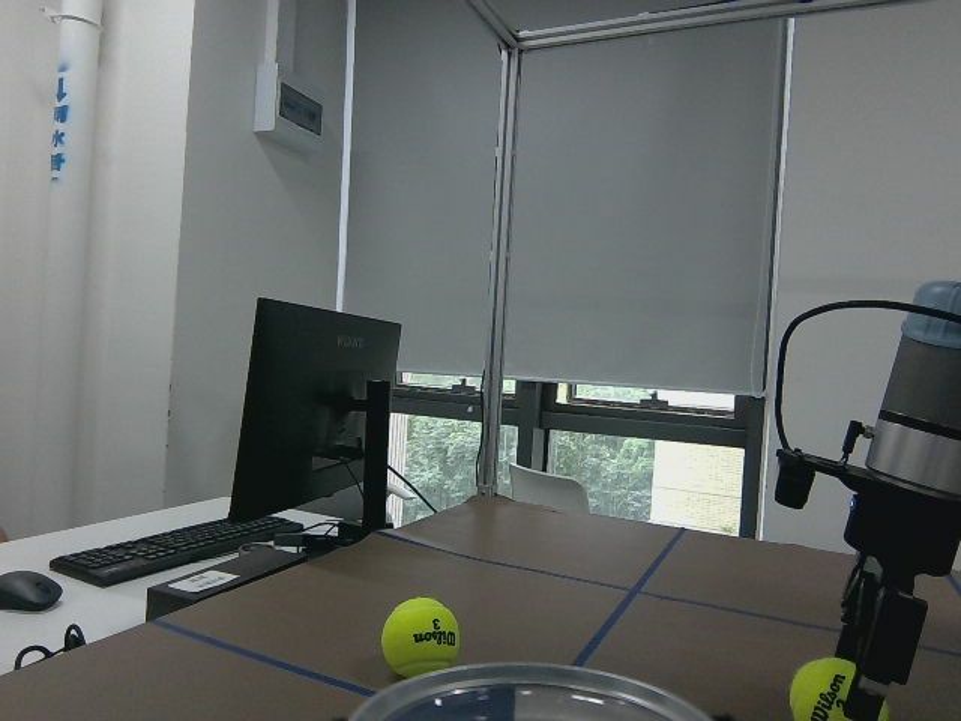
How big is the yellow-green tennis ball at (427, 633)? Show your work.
Physical size: about 6.7 cm
Edge pixels: (381, 645), (457, 626)
Size in the image = sqrt((457 - 381)^2 + (645 - 626)^2) = 78 px
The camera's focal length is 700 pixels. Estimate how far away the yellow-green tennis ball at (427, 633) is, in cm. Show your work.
Depth = focal length * physical size / size in the image = 700 * 6.7 / 78 = 60.1 cm
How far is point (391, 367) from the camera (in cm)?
138.8
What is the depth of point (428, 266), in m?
2.826
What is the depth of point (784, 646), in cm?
74.0
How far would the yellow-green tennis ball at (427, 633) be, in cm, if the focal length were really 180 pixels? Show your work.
Depth = focal length * physical size / size in the image = 180 * 6.7 / 78 = 15.5 cm
